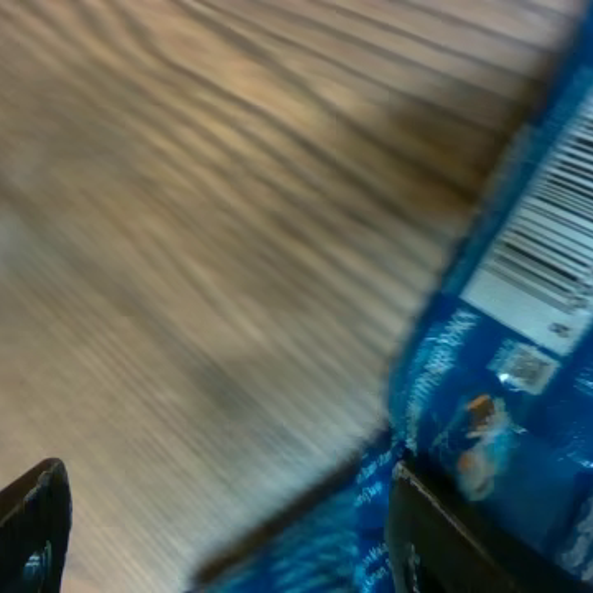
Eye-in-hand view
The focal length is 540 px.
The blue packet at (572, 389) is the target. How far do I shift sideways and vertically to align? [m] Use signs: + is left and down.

[-0.054, -0.023]

